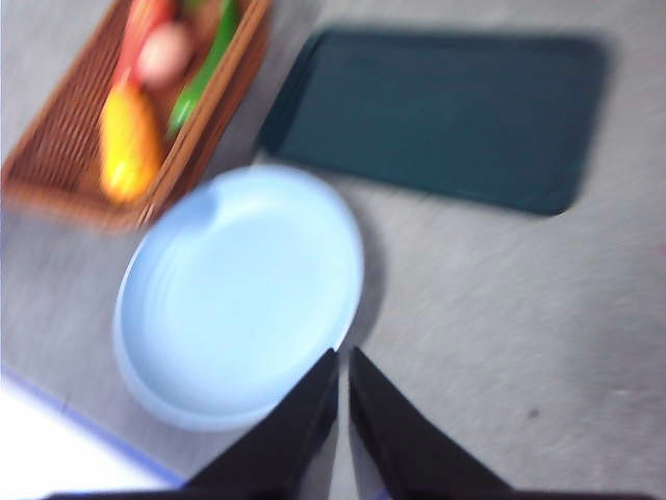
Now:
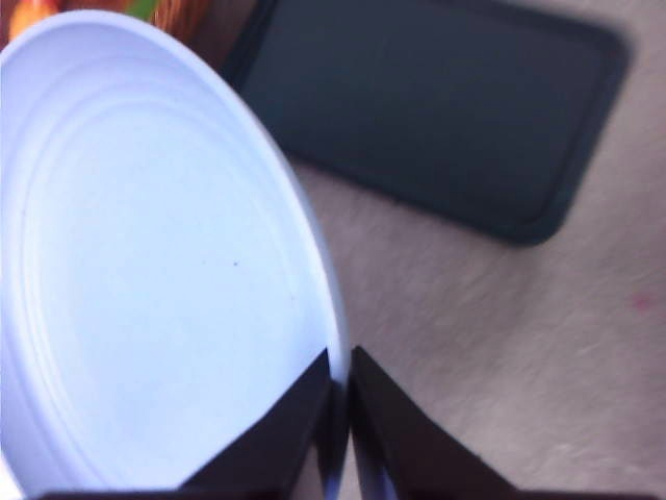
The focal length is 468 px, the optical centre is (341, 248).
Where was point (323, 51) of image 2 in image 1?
[356, 88]
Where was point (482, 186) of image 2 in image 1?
[503, 171]
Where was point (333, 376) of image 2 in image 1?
on the gripper
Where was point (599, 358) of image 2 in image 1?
[636, 304]
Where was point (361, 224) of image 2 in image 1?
[399, 216]
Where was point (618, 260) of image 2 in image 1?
[639, 217]
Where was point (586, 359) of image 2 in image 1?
[623, 307]
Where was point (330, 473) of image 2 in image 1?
on the gripper
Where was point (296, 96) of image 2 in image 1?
[336, 124]
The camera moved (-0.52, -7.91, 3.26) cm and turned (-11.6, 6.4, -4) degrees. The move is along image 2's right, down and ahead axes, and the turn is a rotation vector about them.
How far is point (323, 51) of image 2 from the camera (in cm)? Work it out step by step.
Match in image 1: (356, 88)
Lens distortion: small
Without the rotation = (356, 88) rotated by (11.6, -6.4, 4) degrees = (318, -28)
Parallax in y = -28 - 51 = -79 px
Pixels from centre = -28 - 248 = -276 px
Depth = (focal length * move down - pixels from centre * move ahead) / parallax = (468 * (-7.91) - (-276) * 3.26) / (-79) = (-3701.88 - (-899.76)) / (-79) = -2802.12 / (-79) = 35.5 cm
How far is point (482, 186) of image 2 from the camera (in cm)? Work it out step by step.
Match in image 1: (503, 171)
Lens distortion: small
Without the rotation = (503, 171) rotated by (11.6, -6.4, 4) degrees = (462, 83)
Parallax in y = 83 - 186 = -103 px
Pixels from centre = 83 - 248 = -165 px
Depth = (focal length * move down - pixels from centre * move ahead) / parallax = (468 * (-7.91) - (-165) * 3.26) / (-103) = (-3701.88 - (-537.9)) / (-103) = -3163.98 / (-103) = 30.7 cm
